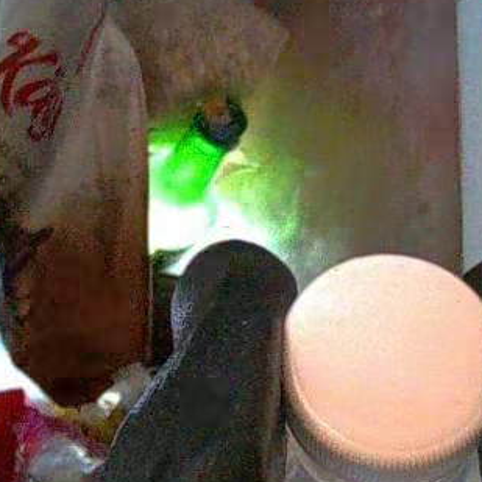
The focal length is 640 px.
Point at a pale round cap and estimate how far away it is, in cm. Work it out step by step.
Location: (393, 361)
Edges: (394, 256), (394, 474)
Size in pixels = 474 - 256 = 218 px
True size ≈ 2.8 cm
Depth = focal length * true size / size in pixels = 640 * 2.8 / 218 = 8.2 cm
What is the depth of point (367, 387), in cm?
7.4
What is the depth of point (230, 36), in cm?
36.9
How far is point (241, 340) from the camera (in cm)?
7.4
